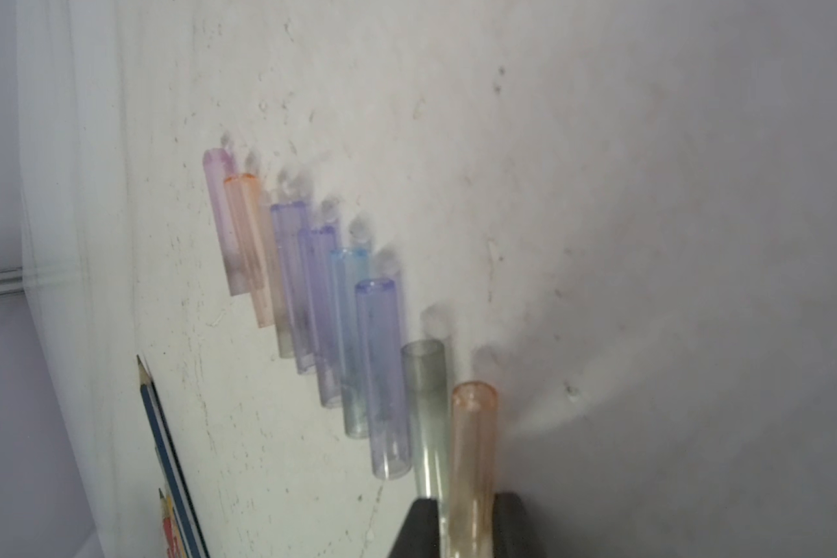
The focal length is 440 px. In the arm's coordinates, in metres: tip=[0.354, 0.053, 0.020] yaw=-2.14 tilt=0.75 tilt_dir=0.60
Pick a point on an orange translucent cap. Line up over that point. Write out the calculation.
Orange translucent cap: at (473, 464)
Spot straight below the gripper: (467, 518)
Gap right in the picture ≈ 0.001 m
Gap up in the picture ≈ 0.012 m
Picture right, in the arm's axes = (cos(yaw), sin(yaw)) = (cos(-2.14), sin(-2.14)) = (-0.539, -0.842)
Picture up, in the arm's axes = (-sin(yaw), cos(yaw)) = (0.842, -0.539)
Move = gap right × picture right + gap up × picture up = 0.001 × (-0.539, -0.842) + 0.012 × (0.842, -0.539) = (0.010, -0.007) m
New position = tip + move = (0.354, 0.053) + (0.010, -0.007) = (0.364, 0.046) m
Length of the move = √(0.010² + (-0.007)²) = 0.012 m
Already lined up (within 0.02 m)? 0.012 < 0.02, so yes
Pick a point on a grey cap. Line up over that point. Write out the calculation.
Grey cap: at (428, 411)
Spot straight below the gripper: (467, 518)
Gap right in the picture ≈ -0.014 m
Gap up in the picture ≈ 0.018 m
Picture right, in the arm's axes = (cos(yaw), sin(yaw)) = (cos(-2.14), sin(-2.14)) = (-0.539, -0.842)
Picture up, in the arm's axes = (-sin(yaw), cos(yaw)) = (0.842, -0.539)
Move = gap right × picture right + gap up × picture up = -0.014 × (-0.539, -0.842) + 0.018 × (0.842, -0.539) = (0.023, 0.002) m
New position = tip + move = (0.354, 0.053) + (0.023, 0.002) = (0.377, 0.055) m
Length of the move = √(0.023² + 0.002²) = 0.023 m
Already lined up (within 0.02 m)? 0.023 ≥ 0.02, so no
